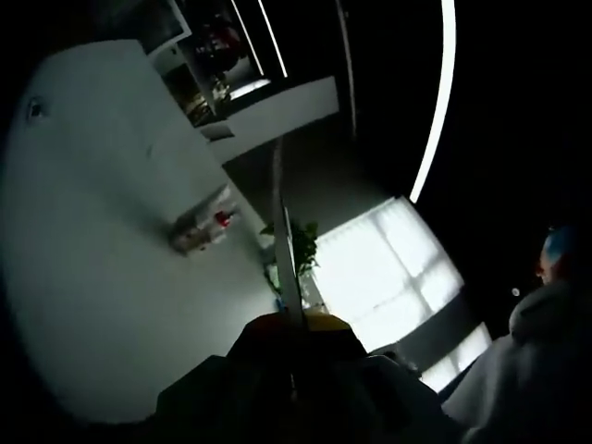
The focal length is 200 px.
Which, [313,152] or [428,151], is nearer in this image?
[428,151]

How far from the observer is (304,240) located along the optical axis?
119.4 cm

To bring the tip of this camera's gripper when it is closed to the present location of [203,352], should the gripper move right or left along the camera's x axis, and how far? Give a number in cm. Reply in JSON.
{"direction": "left", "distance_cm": 18.2}

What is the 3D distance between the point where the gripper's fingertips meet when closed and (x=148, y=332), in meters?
0.262

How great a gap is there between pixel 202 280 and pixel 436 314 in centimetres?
276.2

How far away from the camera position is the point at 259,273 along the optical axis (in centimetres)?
91.9

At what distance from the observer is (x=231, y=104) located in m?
2.532

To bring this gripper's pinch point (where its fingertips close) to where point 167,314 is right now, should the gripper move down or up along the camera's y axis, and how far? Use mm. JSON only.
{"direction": "down", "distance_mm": 111}

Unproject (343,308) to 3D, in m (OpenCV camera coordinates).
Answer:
(0.561, 1.103, 2.275)

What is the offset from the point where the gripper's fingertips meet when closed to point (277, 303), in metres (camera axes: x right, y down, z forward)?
(-0.109, 0.361, 0.794)

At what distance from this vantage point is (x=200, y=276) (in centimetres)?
42.8

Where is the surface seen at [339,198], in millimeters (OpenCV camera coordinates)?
(629, -357, 2991)

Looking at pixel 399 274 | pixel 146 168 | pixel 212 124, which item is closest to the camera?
pixel 146 168

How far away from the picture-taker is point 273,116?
8.750 ft

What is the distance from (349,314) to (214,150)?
119.40 inches

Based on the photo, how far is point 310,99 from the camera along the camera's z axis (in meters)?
2.658

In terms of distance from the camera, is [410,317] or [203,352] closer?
[203,352]

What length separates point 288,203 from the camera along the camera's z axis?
3109mm

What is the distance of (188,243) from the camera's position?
0.395 metres

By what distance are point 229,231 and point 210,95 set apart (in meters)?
2.614

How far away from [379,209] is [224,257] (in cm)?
266.6

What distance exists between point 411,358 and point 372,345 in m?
0.597

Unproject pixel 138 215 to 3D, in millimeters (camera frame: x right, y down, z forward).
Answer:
(-317, -11, 290)

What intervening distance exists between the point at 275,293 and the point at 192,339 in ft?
2.376

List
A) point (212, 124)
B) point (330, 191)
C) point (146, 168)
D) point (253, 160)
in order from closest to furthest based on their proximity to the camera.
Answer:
point (146, 168) < point (212, 124) < point (330, 191) < point (253, 160)

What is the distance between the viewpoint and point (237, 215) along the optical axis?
44.9 cm

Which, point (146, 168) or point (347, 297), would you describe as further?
point (347, 297)
